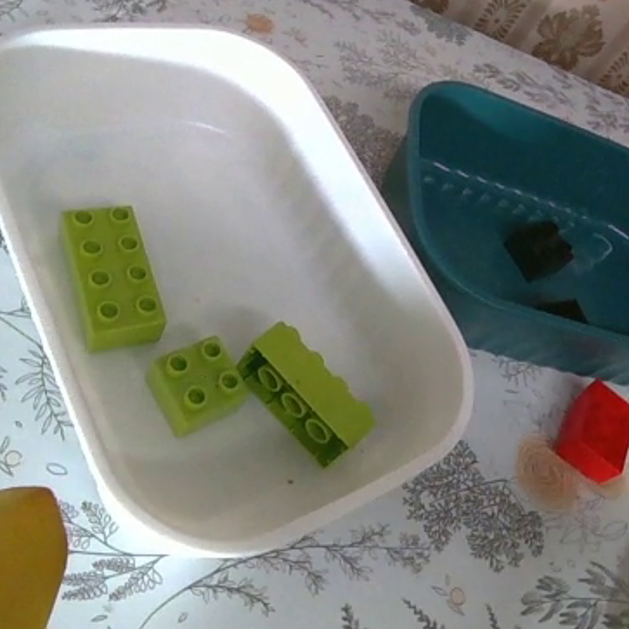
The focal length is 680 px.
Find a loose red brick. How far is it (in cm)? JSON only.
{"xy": [596, 428], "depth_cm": 37.5}
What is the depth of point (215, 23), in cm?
44.9
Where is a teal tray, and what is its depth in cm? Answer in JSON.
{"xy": [588, 337], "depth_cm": 35.0}
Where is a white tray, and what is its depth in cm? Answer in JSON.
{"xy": [449, 371], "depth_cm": 30.4}
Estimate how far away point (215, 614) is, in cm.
26.3
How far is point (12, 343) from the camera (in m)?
0.284
